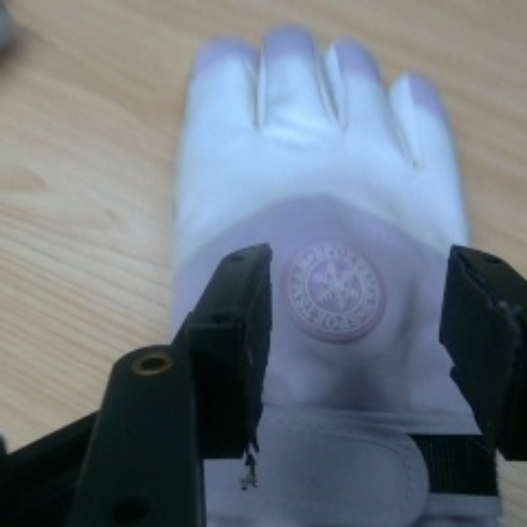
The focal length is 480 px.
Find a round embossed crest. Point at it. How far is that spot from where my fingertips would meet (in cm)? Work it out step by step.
Where the fingertips would meet: at (348, 291), depth: about 11.2 cm
Round embossed crest: at (326, 273), depth: about 14.1 cm
Forward = object depth - fingertip depth = 14.1 - 11.2 = 2.9 cm
Right of the fingertips: about -0.4 cm
Down from the fingertips: about -0.3 cm
Distance = sqrt(forward^2 + right^2 + down^2) = sqrt(2.9^2 + (-0.4)^2 + (-0.3)^2) = 2.9 cm
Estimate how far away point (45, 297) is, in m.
0.171
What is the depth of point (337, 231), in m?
0.148
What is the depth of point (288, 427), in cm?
12.6
